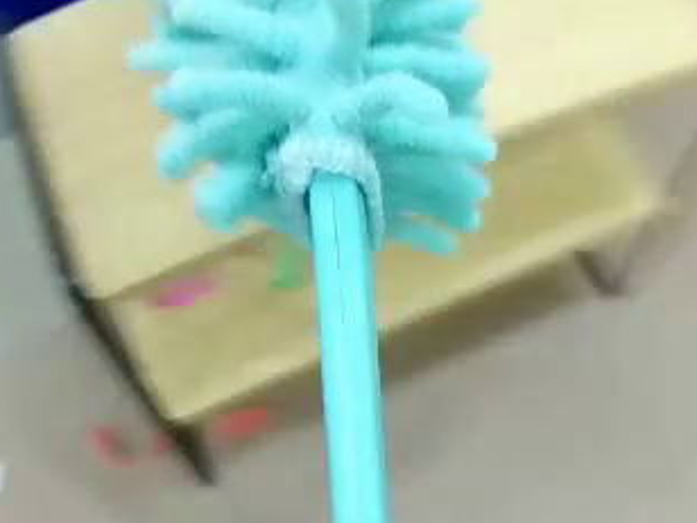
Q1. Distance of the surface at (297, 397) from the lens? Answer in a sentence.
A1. Its depth is about 69.8cm.

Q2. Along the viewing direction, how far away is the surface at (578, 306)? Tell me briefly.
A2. About 73.5cm.

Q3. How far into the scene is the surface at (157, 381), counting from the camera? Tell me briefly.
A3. 53.6cm, roughly.

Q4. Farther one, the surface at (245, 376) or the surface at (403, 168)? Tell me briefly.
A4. The surface at (245, 376), I'd say.

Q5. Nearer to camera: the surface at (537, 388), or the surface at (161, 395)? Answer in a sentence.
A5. I'd say the surface at (161, 395).

